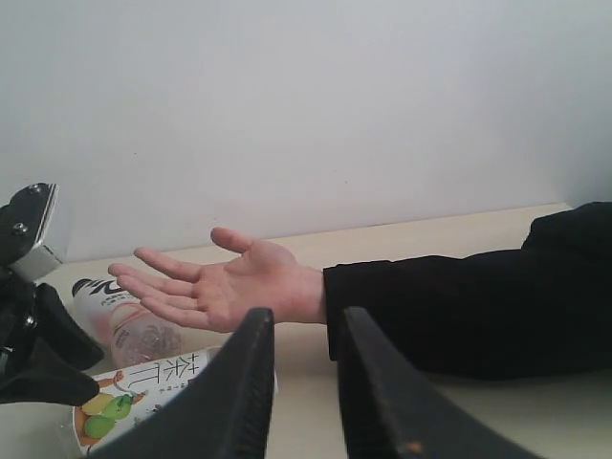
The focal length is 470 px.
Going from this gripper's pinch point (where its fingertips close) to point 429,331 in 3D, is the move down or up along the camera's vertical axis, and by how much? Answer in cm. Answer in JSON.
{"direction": "down", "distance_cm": 6.0}

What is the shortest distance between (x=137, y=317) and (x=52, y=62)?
35.2cm

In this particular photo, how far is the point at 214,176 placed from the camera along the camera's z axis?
694 mm

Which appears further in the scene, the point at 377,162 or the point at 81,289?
the point at 377,162

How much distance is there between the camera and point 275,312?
0.380 meters

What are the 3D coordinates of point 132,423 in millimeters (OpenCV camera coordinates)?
(-140, 173, 388)

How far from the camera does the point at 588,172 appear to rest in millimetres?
744

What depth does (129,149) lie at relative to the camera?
26.17 inches

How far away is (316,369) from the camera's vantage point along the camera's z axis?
0.479 meters

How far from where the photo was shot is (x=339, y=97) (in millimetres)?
654

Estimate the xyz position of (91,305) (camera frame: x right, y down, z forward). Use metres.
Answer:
(-0.237, 0.105, 0.528)

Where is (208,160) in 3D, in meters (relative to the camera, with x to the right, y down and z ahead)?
(-0.138, -0.074, 0.681)

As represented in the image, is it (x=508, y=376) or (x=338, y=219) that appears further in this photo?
(x=338, y=219)

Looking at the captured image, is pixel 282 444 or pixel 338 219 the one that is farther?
pixel 338 219

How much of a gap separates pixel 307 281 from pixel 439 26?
0.419 m

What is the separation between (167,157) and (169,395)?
14.64 inches

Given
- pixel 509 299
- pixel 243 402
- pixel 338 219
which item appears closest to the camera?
pixel 243 402

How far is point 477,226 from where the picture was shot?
721mm

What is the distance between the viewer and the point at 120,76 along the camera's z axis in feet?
2.026

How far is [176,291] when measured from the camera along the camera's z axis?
1.310ft

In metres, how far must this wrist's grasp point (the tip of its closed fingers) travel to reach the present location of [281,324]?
0.441

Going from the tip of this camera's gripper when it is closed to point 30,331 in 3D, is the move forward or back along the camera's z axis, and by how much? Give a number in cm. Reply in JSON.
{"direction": "forward", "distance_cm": 16.3}

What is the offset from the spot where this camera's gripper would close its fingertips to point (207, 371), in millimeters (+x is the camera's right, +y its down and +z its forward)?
(-19, -5, -35)

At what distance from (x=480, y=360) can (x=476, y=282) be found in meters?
0.061

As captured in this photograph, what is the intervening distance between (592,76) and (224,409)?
762 mm

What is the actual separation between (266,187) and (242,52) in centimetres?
19.7

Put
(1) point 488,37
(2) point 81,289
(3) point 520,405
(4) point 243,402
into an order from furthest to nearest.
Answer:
(1) point 488,37 > (2) point 81,289 > (3) point 520,405 > (4) point 243,402
